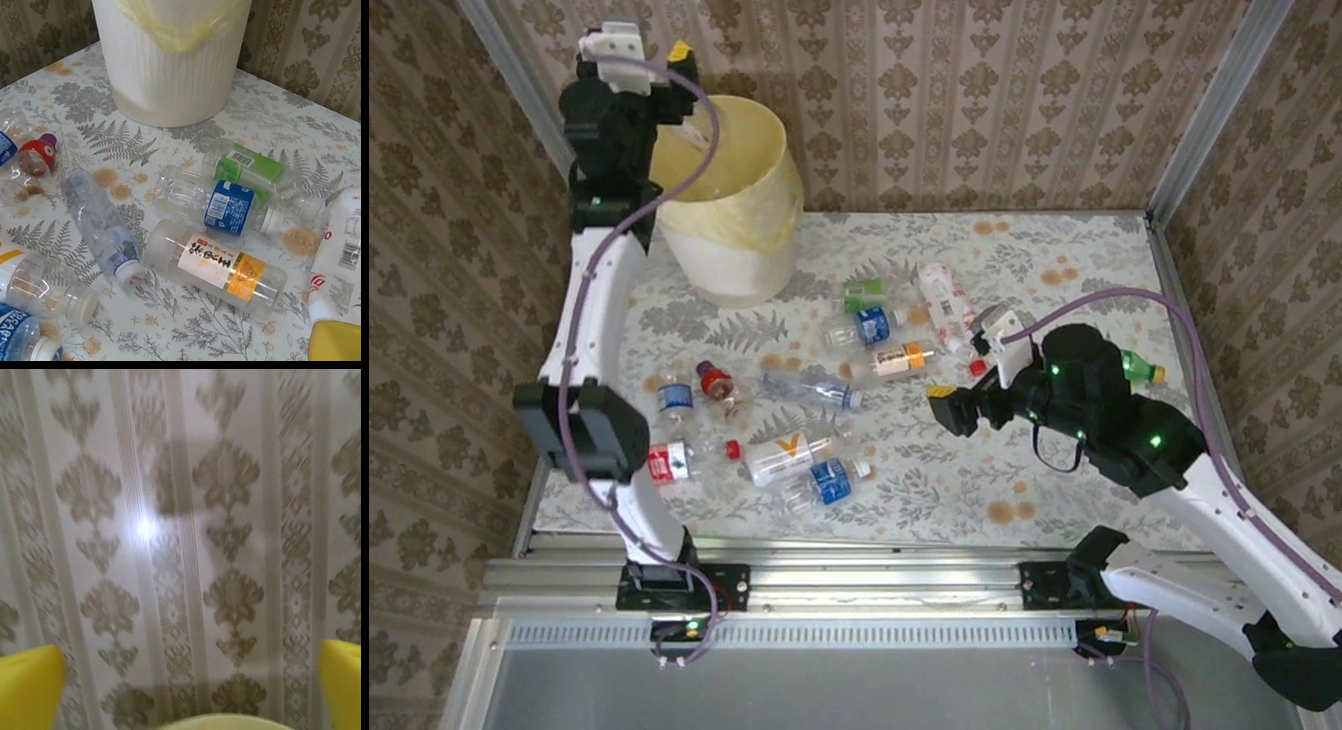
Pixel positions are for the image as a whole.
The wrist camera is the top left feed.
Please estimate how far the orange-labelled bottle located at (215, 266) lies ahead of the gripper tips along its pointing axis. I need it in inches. around 9.3 in
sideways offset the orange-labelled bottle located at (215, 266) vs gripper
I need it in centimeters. right by 8.8 cm
